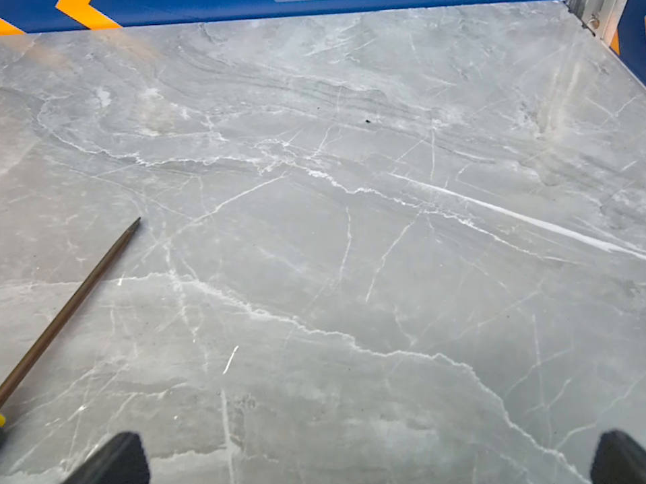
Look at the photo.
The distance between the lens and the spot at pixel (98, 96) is 0.33 m.
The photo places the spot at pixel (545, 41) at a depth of 0.34 m.
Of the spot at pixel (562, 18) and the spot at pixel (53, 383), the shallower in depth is the spot at pixel (53, 383).
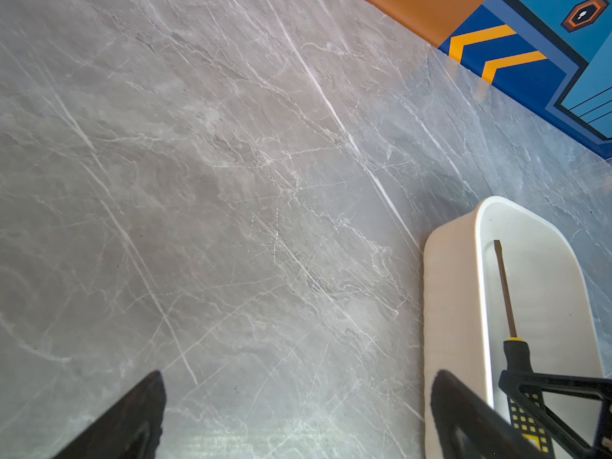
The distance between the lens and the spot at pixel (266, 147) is 0.23 m.
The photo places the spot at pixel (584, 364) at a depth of 0.26 m.
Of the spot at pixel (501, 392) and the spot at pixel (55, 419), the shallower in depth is the spot at pixel (55, 419).
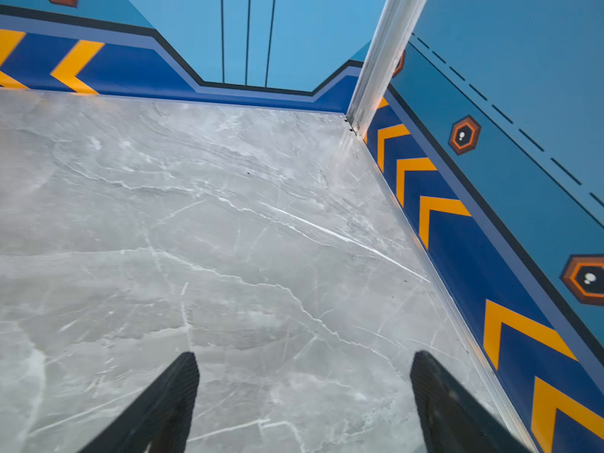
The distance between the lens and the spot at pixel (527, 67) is 0.25 m.
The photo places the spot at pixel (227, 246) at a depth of 0.28 m.
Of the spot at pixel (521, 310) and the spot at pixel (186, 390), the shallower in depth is the spot at pixel (186, 390).
